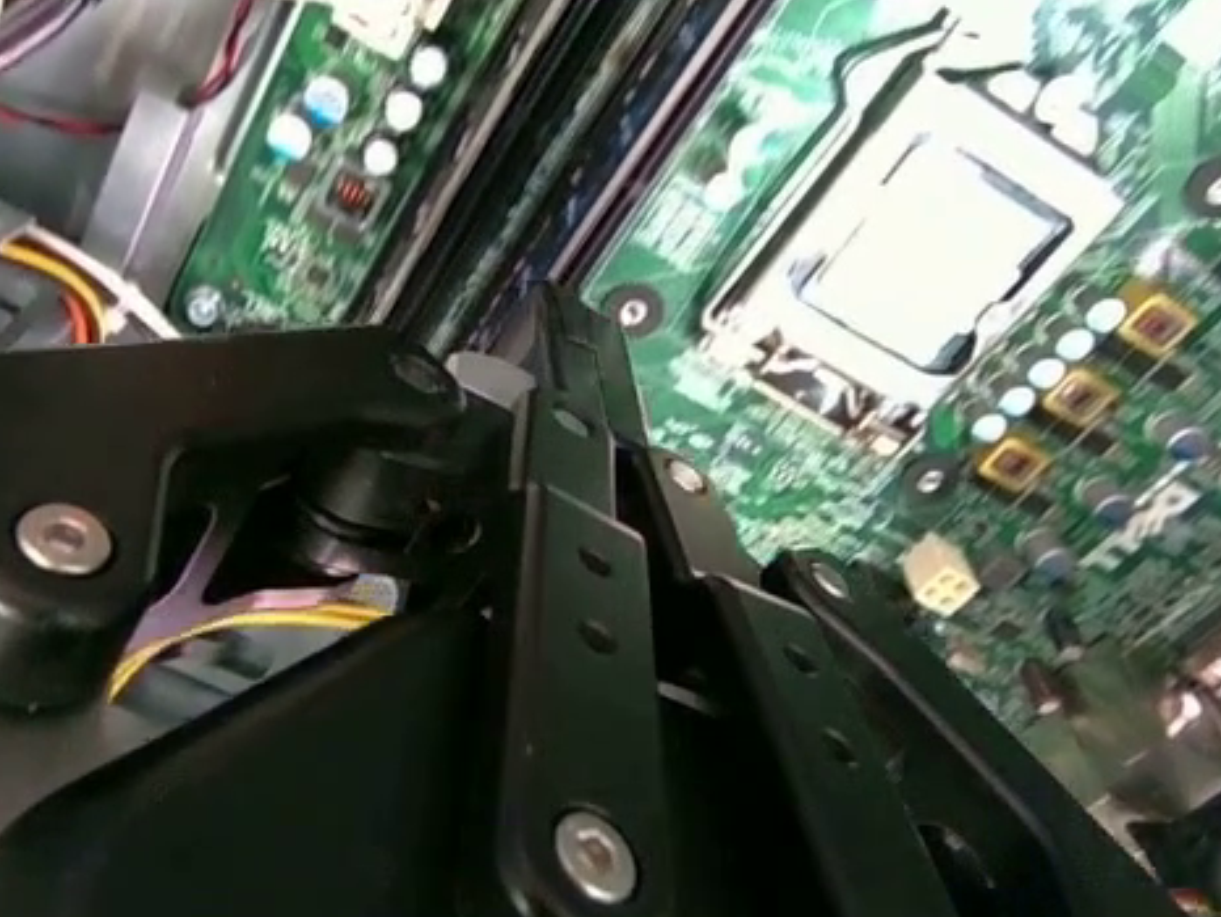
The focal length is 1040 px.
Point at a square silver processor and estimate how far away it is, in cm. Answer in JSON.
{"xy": [936, 210], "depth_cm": 18.4}
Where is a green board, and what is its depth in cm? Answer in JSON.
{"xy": [1156, 9], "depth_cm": 16.8}
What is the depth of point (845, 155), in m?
0.181
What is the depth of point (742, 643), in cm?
9.5
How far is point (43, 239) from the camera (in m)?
0.190
